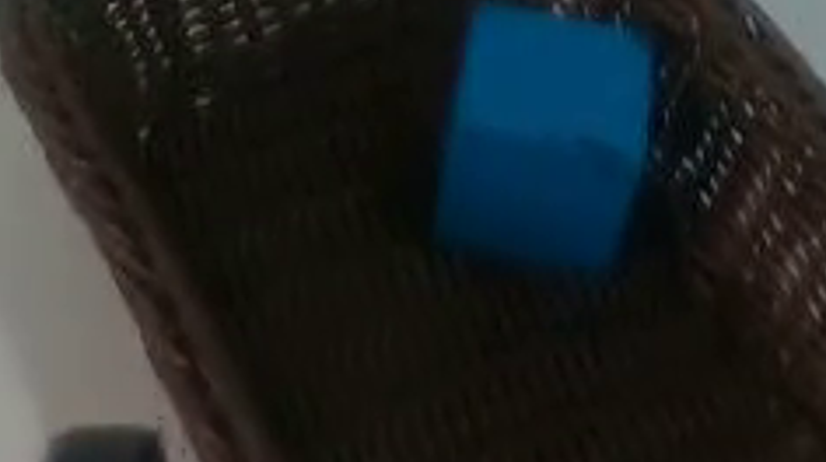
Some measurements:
depth of the blue cube at pixel (544, 162) (centimeters): 55.9
width of the blue cube at pixel (544, 162) (centimeters): 5.1
